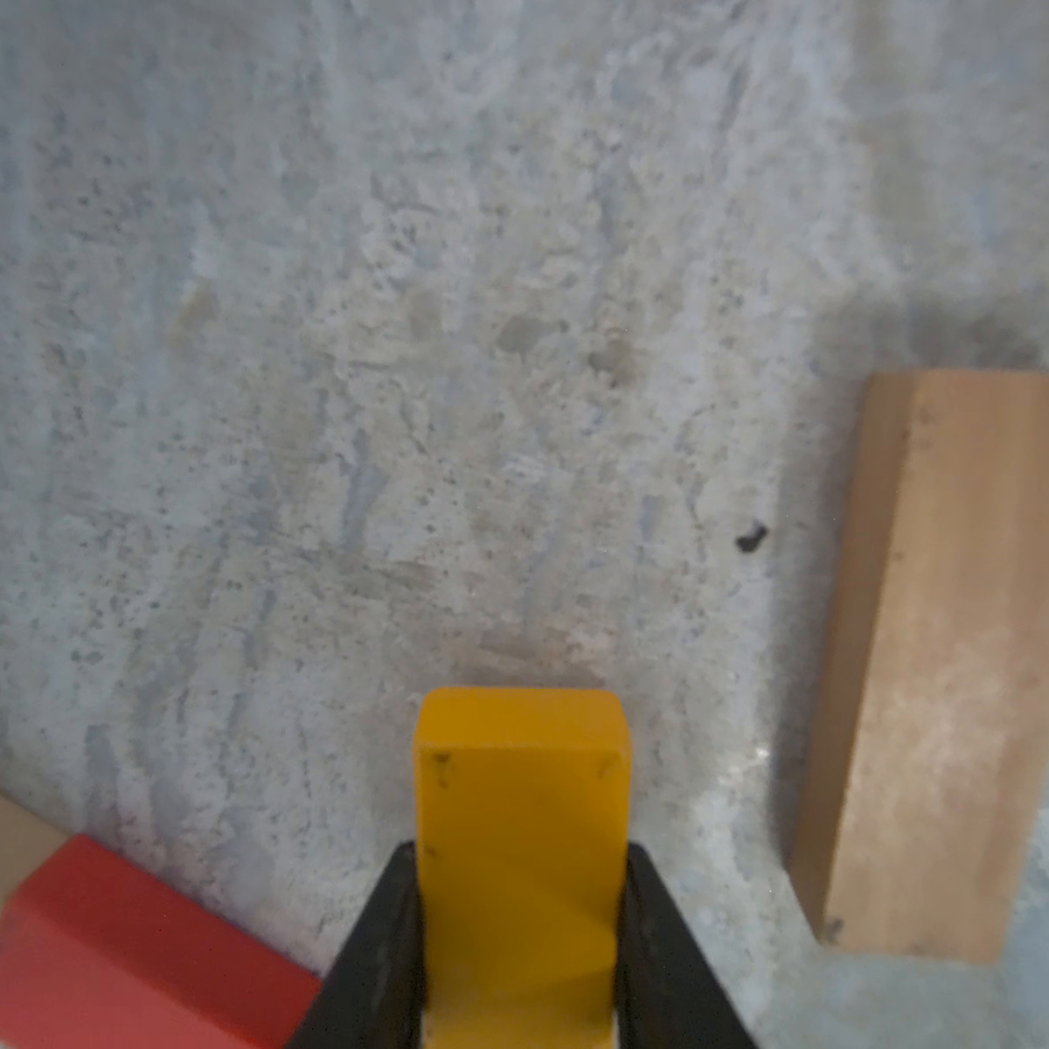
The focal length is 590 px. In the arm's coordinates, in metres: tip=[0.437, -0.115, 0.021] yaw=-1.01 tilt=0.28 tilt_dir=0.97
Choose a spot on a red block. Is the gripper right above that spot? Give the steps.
Red block: at (132, 943)
Spot straight below the gripper: (522, 866)
Offset right in the image ≈ -0.063 m
Offset up in the image ≈ -0.011 m
Image right, in the arm's axes = (cos(yaw), sin(yaw)) = (cos(-1.01), sin(-1.01)) = (0.532, -0.847)
Image up, in the arm's axes = (-sin(yaw), cos(yaw)) = (0.847, 0.532)
Move = offset right * image right + offset up * image up = -0.063 * (0.532, -0.847) + (-0.011) * (0.847, 0.532) = (-0.043, 0.048) m
Target = tip + move = (0.437, -0.115) + (-0.043, 0.048) = (0.394, -0.067) m
Distance to move = sqrt((-0.043)^2 + 0.048^2) = 0.064 m
Lined up (within 0.02 m)? 0.064 >= 0.02, so no
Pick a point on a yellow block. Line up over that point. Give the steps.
Yellow block: at (521, 782)
Spot straight below the gripper: (522, 866)
Offset right in the image ≈ 0.002 m
Offset up in the image ≈ 0.025 m
Image right, in the arm's axes = (cos(yaw), sin(yaw)) = (cos(-1.01), sin(-1.01)) = (0.532, -0.847)
Image up, in the arm's axes = (-sin(yaw), cos(yaw)) = (0.847, 0.532)
Move = offset right * image right + offset up * image up = 0.002 * (0.532, -0.847) + 0.025 * (0.847, 0.532) = (0.022, 0.012) m
Target = tip + move = (0.437, -0.115) + (0.022, 0.012) = (0.459, -0.103) m
Distance to move = sqrt(0.022^2 + 0.012^2) = 0.025 m
Lined up before the move (within 0.02 m)? 0.025 >= 0.02, so no
